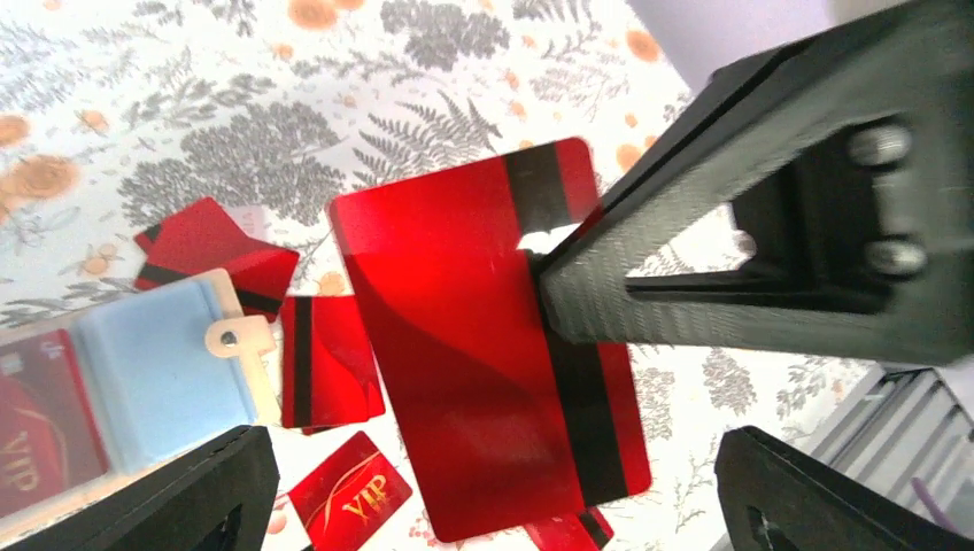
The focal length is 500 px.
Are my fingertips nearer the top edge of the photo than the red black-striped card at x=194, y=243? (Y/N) N
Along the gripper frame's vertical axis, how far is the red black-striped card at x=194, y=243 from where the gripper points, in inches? Down: 1.8 inches
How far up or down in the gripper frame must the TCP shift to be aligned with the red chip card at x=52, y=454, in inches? Down: 4.8 inches
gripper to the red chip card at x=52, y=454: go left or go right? Left
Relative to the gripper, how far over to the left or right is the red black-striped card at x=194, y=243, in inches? Left: 7.8 inches
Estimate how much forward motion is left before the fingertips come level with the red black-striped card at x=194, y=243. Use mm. 227 millimeters
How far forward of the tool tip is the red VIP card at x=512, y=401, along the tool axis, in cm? 1.5 centimeters
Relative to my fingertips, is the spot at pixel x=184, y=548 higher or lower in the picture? Lower
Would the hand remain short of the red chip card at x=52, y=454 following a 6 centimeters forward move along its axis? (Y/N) Y
